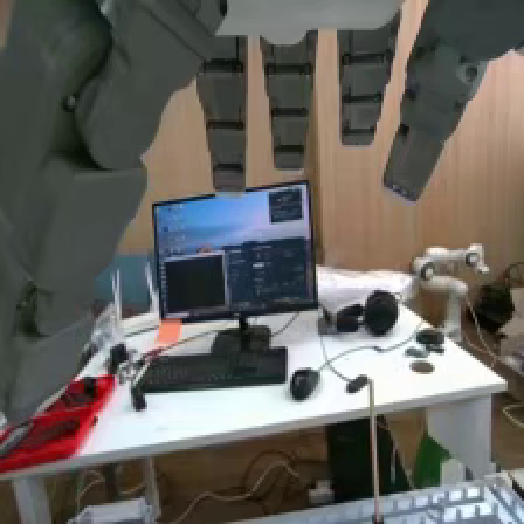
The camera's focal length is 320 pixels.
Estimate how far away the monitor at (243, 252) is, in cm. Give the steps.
Physical size ≈ 53.4 cm
Endpoints: (158, 260), (312, 247)
Size in the image = √((312 - 158)² + (260 - 247)²) = 155 px
Distance = focal length · physical size / size in the image = 320 · 53.4 / 155 = 110.2 cm
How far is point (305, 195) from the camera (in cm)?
106.9
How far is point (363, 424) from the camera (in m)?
1.15
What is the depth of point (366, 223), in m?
2.71
